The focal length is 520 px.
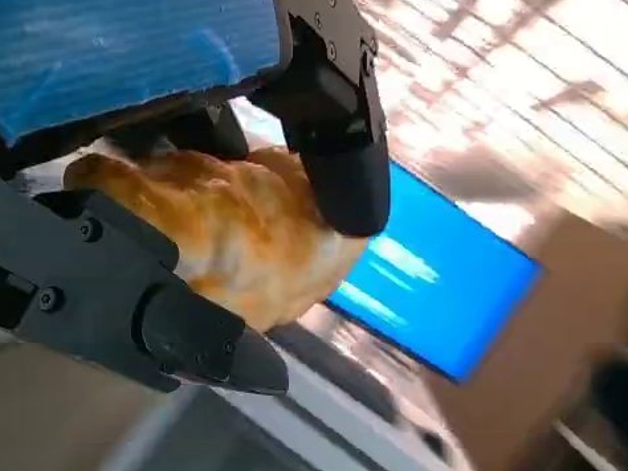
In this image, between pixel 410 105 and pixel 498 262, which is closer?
pixel 498 262

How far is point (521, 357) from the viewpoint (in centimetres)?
331.6

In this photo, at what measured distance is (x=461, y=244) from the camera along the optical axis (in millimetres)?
1306

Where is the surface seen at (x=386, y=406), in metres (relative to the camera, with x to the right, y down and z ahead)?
(0.153, 0.365, 1.125)

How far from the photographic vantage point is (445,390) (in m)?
3.399

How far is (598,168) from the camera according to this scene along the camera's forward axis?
344.0 centimetres

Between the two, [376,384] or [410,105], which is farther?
[410,105]

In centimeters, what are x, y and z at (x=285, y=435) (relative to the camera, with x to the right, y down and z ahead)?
(-5.7, 39.3, 102.8)

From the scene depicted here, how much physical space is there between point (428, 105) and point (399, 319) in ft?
6.778

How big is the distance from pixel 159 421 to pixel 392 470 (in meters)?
0.579

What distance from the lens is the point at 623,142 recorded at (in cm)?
338.7

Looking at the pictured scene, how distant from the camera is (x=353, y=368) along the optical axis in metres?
1.172

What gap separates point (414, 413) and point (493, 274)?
1.286ft

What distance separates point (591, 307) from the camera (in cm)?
325.6

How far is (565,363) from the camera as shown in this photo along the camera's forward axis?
3.217 m

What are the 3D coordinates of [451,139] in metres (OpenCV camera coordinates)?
(0.835, -0.589, 3.192)

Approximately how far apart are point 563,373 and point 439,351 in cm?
232.2

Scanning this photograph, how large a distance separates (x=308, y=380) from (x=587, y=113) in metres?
3.039

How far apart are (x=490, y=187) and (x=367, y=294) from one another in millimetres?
2412

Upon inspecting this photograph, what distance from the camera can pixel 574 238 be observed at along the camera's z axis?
343.0 centimetres

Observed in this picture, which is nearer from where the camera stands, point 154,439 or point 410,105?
point 154,439
